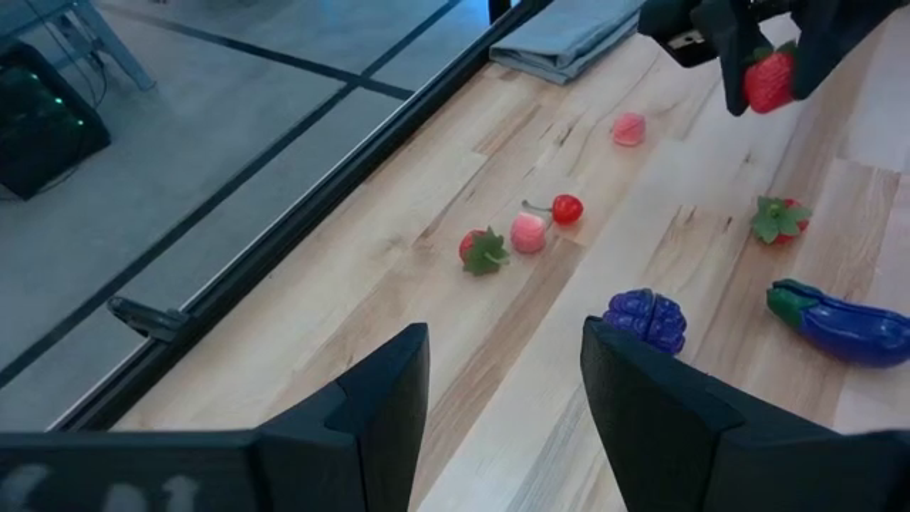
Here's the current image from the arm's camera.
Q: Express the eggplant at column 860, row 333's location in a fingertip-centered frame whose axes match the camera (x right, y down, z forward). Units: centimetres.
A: (22.0, 2.3, 15.2)
